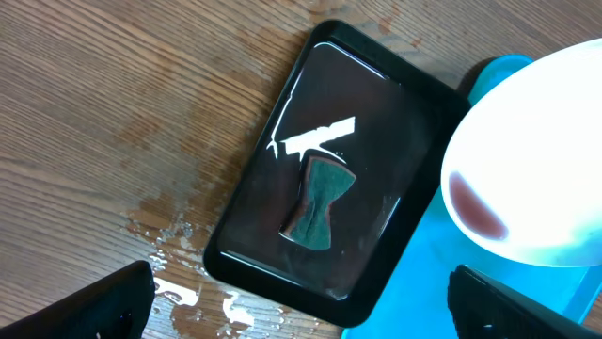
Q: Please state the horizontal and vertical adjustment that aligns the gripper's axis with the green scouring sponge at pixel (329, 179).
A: right: 0.03 m, down: 0.07 m
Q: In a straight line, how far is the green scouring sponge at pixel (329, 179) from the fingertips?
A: 0.22 m
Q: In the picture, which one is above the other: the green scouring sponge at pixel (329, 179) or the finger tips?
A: the green scouring sponge at pixel (329, 179)
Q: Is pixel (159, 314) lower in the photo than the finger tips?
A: yes
